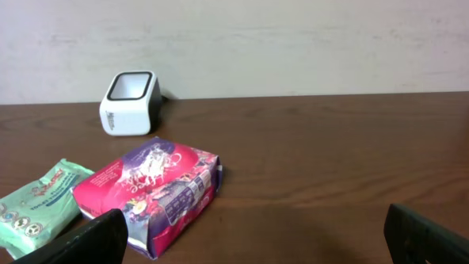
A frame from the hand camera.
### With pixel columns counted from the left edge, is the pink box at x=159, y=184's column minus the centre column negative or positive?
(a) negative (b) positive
a

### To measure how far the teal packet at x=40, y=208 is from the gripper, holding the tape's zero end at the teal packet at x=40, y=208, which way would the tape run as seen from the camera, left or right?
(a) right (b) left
a

